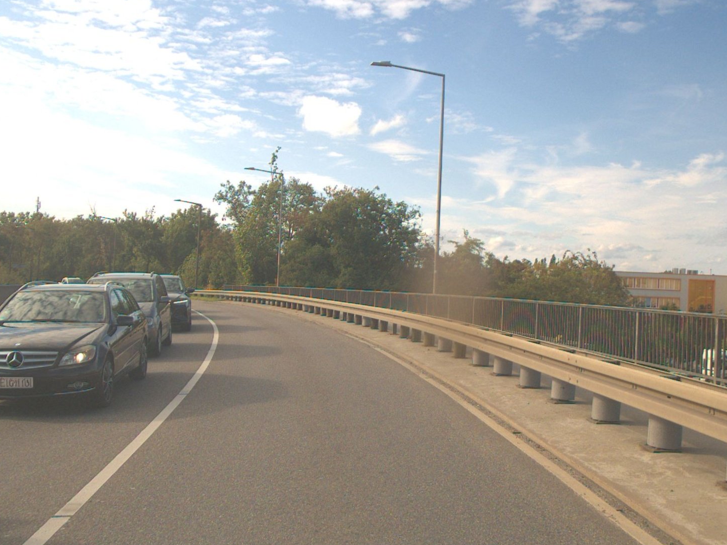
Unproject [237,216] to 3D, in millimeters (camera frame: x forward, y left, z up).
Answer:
(68094, 10601, 4537)

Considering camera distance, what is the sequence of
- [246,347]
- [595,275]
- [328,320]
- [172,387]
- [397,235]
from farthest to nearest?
[595,275] → [397,235] → [328,320] → [246,347] → [172,387]

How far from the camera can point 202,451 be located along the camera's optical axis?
7202mm

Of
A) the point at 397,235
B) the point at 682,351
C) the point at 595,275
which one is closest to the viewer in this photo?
the point at 682,351

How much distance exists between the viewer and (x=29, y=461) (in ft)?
22.8

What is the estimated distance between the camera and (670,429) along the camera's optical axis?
6891 mm

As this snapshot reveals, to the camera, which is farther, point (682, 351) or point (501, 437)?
point (682, 351)

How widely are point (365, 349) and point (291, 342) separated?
9.16 ft

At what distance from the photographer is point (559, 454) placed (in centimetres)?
710

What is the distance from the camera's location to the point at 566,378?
28.3 ft

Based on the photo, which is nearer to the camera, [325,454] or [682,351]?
[325,454]

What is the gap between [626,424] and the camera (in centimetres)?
814

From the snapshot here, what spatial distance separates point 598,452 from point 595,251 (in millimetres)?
61700

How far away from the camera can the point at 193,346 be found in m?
18.6

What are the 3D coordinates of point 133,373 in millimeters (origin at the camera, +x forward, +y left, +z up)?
(11936, 3404, -1420)

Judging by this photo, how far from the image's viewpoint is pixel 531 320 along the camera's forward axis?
19066 millimetres

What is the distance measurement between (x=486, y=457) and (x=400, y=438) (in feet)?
3.45

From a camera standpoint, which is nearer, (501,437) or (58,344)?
(501,437)

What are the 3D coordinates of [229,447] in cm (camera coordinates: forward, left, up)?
(752, 125, -155)

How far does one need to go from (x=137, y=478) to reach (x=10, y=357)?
3562mm

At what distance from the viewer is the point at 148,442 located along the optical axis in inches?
300

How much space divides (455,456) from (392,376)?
577 cm

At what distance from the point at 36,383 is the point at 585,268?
64.0 m
